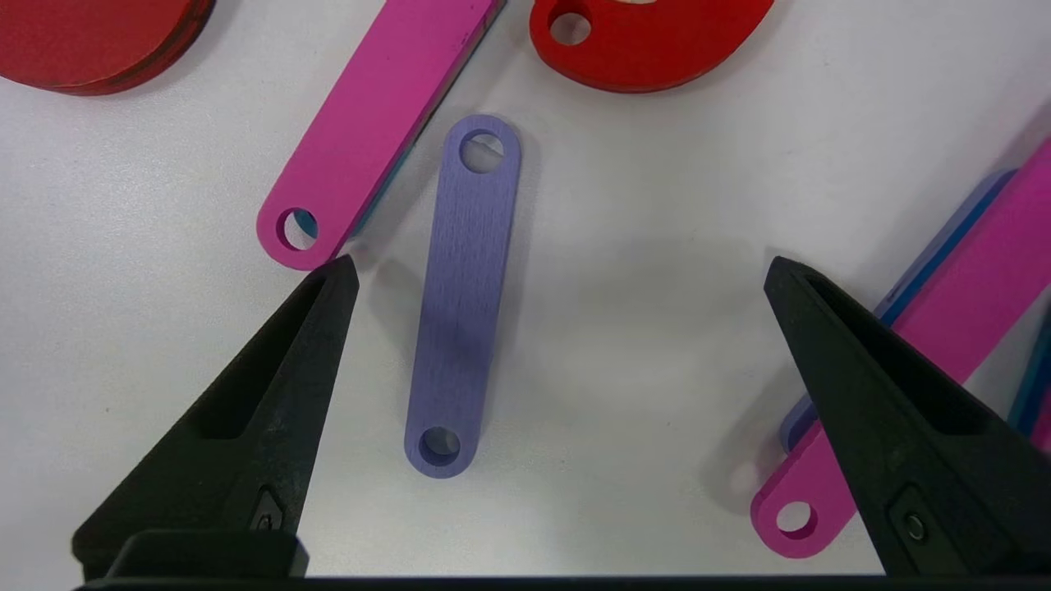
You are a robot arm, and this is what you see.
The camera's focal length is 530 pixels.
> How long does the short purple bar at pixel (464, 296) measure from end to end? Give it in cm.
8.8
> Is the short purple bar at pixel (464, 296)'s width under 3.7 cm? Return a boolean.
True
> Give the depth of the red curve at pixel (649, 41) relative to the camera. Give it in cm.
11.9
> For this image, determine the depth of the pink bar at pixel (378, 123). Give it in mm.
118
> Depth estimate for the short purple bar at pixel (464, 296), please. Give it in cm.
12.6
